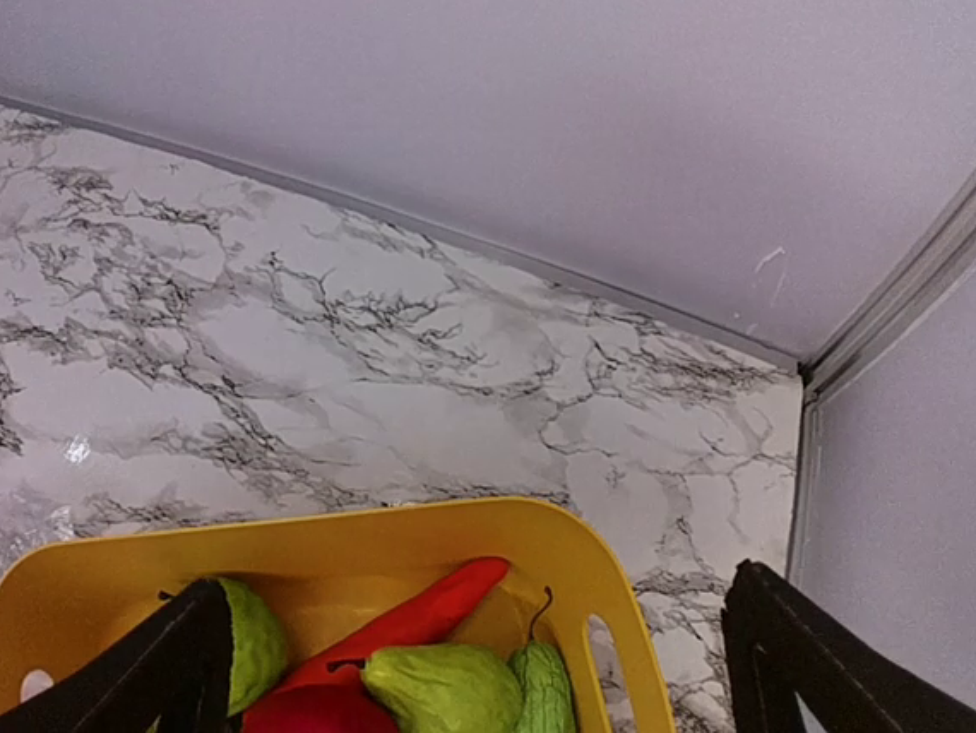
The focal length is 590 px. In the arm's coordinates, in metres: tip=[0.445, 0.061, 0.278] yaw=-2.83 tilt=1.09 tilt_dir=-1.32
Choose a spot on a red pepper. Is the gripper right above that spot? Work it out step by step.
Red pepper: at (427, 617)
Going straight down, the gripper lands at: (425, 663)
Gap right in the picture ≈ 0.003 m
Gap up in the picture ≈ 0.028 m
Picture right, in the arm's axes = (cos(yaw), sin(yaw)) = (cos(-2.83), sin(-2.83)) = (-0.952, -0.307)
Picture up, in the arm's axes = (-sin(yaw), cos(yaw)) = (0.307, -0.952)
Move = gap right × picture right + gap up × picture up = 0.003 × (-0.952, -0.307) + 0.028 × (0.307, -0.952) = (0.006, -0.028) m
Goal = tip + move = (0.445, 0.061) + (0.006, -0.028) = (0.451, 0.033) m
Length of the move = √(0.006² + (-0.028)²) = 0.029 m
Lined up (within 0.02 m)? 0.029 ≥ 0.02, so no
